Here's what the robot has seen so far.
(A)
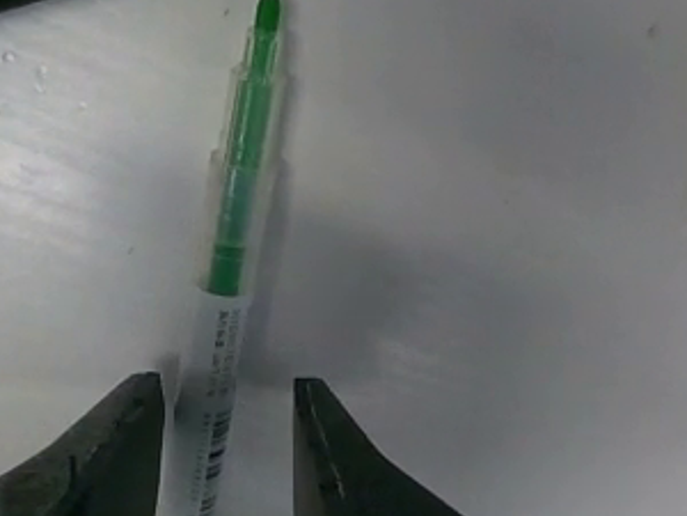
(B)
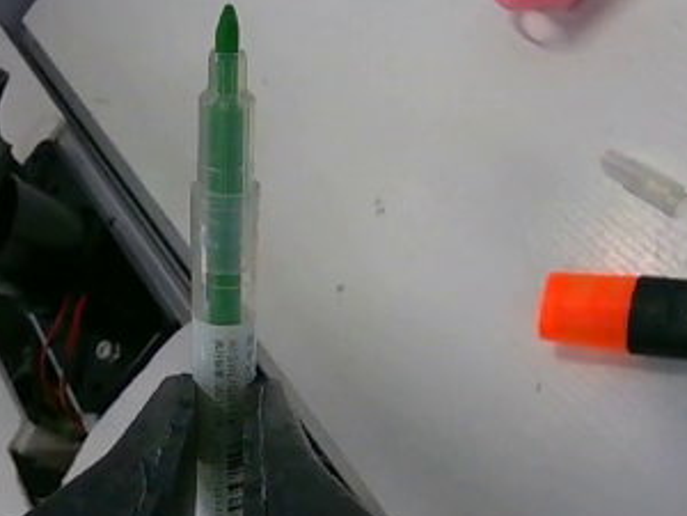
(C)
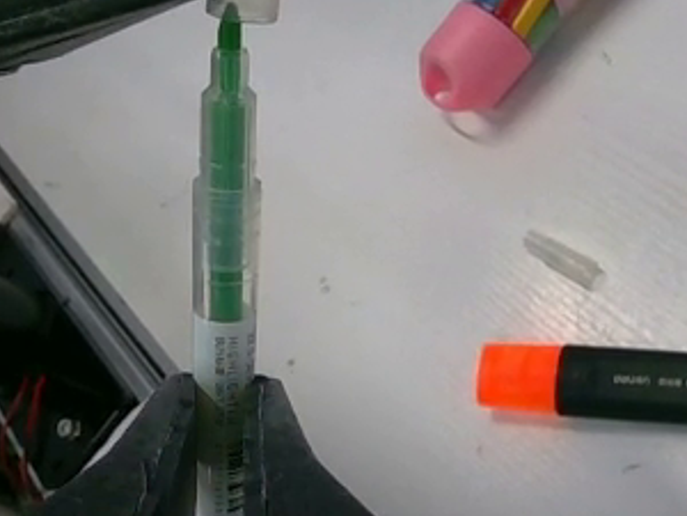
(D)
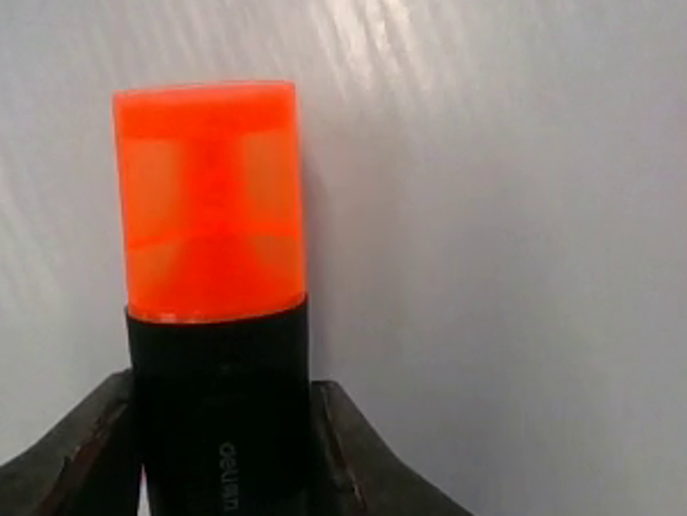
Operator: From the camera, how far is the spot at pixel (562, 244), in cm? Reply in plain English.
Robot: Somewhere near 16.1 cm.
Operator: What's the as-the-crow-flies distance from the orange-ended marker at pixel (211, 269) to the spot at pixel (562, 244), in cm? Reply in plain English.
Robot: Estimated: 6.7 cm.
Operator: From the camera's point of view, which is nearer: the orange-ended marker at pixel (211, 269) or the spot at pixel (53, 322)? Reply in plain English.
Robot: The orange-ended marker at pixel (211, 269) is nearer the lens.
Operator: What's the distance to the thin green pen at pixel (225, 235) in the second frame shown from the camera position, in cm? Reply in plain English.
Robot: 13.0 cm, roughly.
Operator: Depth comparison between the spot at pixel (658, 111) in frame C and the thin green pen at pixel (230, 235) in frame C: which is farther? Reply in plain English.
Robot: The spot at pixel (658, 111) in frame C lies farther out.
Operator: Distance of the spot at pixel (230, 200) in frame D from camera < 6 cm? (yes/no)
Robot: No
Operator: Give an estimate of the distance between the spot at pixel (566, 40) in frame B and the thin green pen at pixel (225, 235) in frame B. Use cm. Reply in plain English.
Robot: Around 28.6 cm.
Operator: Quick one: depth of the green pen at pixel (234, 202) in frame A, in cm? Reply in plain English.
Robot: I'd say 13.8 cm.
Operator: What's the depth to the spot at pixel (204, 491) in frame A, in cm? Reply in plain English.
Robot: Estimated at 16.1 cm.
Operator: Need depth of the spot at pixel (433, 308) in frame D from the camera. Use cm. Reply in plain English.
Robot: 16.3 cm or so.
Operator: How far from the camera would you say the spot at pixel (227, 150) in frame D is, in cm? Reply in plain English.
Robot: Close to 12.2 cm.
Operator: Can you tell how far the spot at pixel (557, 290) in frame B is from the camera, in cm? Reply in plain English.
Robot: Around 32.4 cm.
